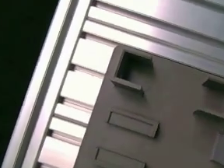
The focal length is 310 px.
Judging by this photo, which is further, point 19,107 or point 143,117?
point 19,107

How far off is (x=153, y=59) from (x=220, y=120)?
0.103m

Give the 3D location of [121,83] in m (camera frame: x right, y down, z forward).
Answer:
(0.010, 0.000, 0.316)

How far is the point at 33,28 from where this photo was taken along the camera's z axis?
48.41 inches

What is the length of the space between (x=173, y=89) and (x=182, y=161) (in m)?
0.082

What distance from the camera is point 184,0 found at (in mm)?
370

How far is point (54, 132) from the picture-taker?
1.193 feet

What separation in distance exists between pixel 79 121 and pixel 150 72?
9.9 cm

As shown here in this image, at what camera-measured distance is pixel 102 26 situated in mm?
374

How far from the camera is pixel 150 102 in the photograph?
34.6 cm

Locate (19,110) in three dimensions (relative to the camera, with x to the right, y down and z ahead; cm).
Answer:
(-33.8, 10.0, 119.2)

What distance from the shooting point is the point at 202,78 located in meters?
0.342

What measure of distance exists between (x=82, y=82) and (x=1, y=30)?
3.209ft

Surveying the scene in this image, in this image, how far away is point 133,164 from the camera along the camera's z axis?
0.327 metres

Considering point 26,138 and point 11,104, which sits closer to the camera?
point 26,138

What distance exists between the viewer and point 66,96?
0.366 m

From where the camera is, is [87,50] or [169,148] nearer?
[169,148]
